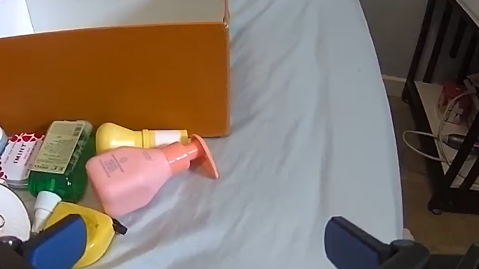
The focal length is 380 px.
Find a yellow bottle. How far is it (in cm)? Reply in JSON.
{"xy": [109, 137], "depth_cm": 31.4}
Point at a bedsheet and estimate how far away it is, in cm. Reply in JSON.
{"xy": [307, 152], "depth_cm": 33.6}
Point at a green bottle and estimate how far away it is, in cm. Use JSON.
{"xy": [58, 177], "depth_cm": 29.5}
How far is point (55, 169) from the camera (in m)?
0.298
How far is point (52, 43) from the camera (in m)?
0.289
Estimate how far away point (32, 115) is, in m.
0.342
